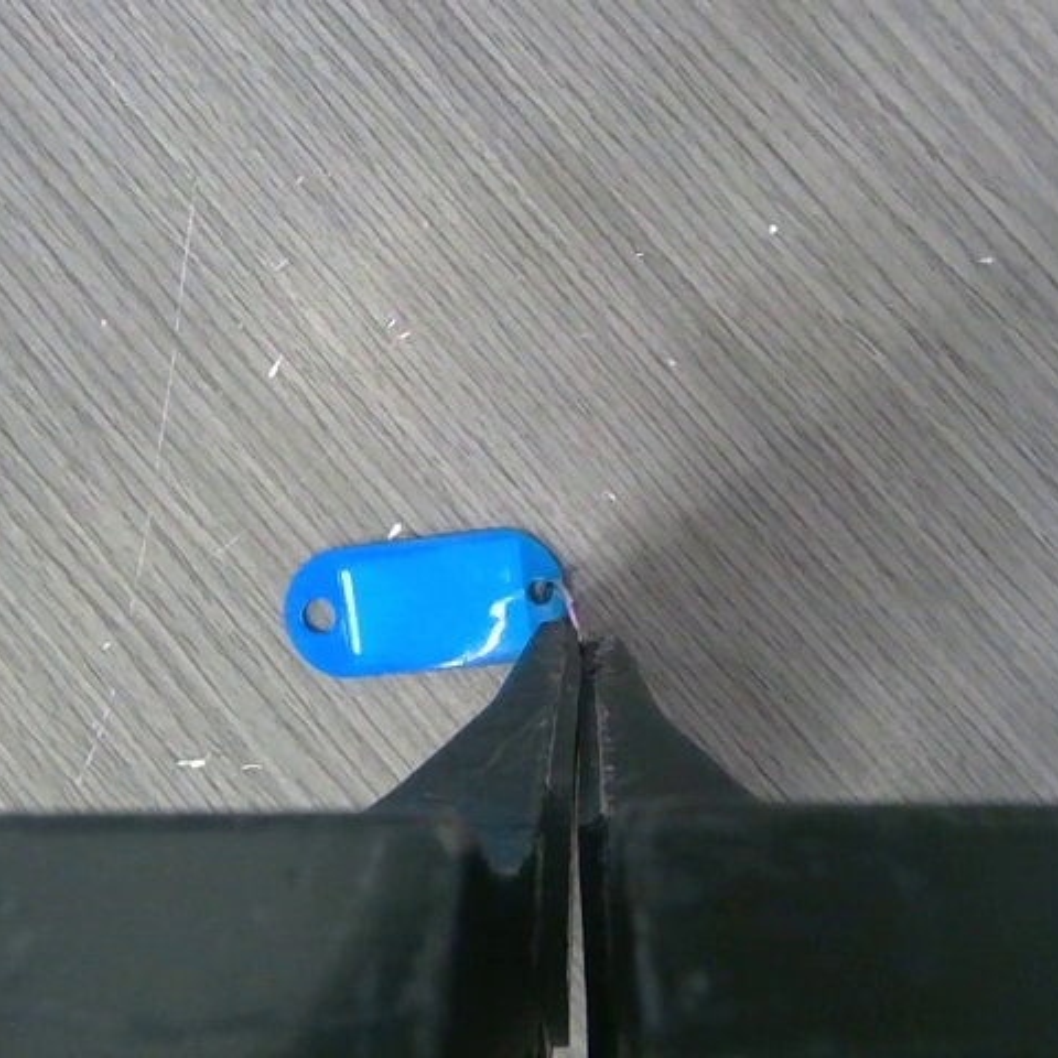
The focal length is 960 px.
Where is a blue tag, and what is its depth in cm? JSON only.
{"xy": [419, 605], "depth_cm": 15.7}
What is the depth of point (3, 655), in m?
0.171
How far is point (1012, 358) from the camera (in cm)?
14.5
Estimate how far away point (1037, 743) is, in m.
0.147
